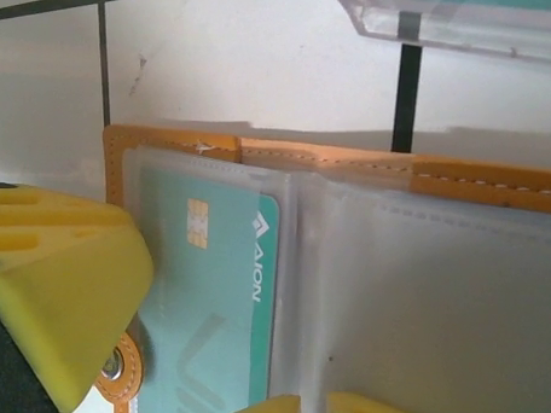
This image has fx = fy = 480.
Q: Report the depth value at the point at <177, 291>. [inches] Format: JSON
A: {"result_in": 4.8}
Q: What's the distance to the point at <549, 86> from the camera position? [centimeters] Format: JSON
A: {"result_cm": 6.6}
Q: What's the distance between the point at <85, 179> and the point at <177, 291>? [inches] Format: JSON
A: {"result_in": 2.5}
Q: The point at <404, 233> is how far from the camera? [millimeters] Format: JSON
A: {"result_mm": 76}
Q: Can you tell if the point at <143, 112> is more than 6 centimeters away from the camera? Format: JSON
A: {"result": true}
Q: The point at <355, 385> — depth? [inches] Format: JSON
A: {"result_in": 3.3}
